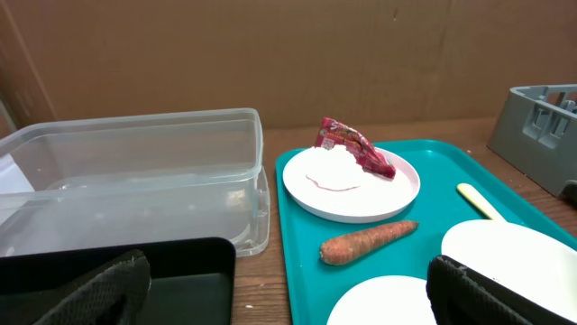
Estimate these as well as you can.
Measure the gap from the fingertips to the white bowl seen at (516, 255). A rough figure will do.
The gap is 28 cm.

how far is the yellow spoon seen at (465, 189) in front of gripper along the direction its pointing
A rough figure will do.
The yellow spoon seen at (465, 189) is 26 cm ahead.

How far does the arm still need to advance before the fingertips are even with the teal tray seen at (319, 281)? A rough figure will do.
About 13 cm.

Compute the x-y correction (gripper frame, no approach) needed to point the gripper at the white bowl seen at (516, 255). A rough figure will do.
To center the white bowl seen at (516, 255) on the tool axis, the gripper moves 21 cm right and 12 cm down.

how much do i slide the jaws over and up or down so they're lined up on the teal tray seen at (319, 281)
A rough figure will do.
Move the gripper 3 cm right and 15 cm down.

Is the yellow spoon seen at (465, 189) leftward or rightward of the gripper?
Pretty sure it's right.

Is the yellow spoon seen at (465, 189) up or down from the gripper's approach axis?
To aim directly at the yellow spoon seen at (465, 189), the end effector must shift, in its own frame, down.

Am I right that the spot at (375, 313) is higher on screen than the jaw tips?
No.

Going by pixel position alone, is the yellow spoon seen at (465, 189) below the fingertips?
No.

